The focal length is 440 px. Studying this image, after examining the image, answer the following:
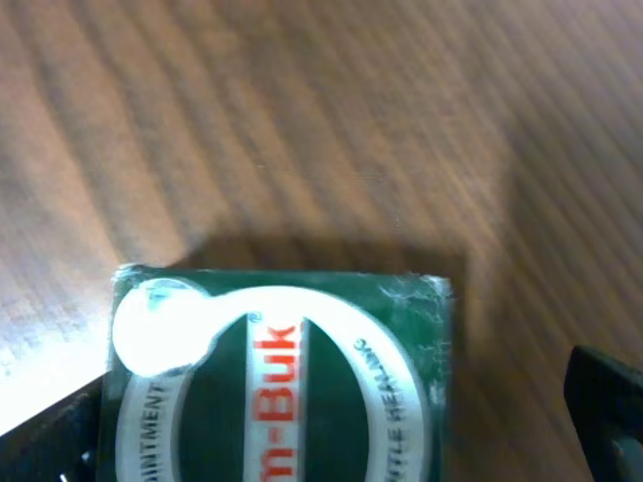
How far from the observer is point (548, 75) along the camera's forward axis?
0.116m

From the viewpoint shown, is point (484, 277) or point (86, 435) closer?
point (86, 435)

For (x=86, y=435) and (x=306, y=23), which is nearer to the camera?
(x=86, y=435)

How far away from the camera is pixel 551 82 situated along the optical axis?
116 mm

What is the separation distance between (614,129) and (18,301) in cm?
15.9

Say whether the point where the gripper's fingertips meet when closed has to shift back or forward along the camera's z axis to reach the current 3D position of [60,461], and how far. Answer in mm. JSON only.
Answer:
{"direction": "back", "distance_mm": 24}

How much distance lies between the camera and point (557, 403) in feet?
0.294

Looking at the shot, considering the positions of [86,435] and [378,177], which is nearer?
[86,435]

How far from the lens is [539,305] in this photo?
0.109 m

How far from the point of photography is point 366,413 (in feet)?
0.261

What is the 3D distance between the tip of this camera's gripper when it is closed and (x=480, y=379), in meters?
0.039

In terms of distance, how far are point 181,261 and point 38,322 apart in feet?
0.117

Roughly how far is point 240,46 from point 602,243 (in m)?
0.108

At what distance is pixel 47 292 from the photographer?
10.4cm

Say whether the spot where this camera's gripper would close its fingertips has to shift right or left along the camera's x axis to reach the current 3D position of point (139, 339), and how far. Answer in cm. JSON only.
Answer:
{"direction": "left", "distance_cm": 3.5}

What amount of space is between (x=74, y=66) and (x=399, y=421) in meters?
0.114

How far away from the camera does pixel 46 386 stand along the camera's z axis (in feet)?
0.334

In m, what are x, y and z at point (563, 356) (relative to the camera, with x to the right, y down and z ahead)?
(0.061, 0.029, 0.108)

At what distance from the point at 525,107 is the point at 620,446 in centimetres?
8.3

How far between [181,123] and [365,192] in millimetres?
50

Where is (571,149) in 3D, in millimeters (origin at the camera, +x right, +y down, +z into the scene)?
(67, -25, 114)

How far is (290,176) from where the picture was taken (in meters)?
0.110

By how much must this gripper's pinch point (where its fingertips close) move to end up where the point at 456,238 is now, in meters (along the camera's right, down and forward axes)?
(0.032, -0.035, 0.015)

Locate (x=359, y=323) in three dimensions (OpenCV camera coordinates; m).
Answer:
(0.007, 0.015, 0.081)

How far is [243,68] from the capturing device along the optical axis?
113mm
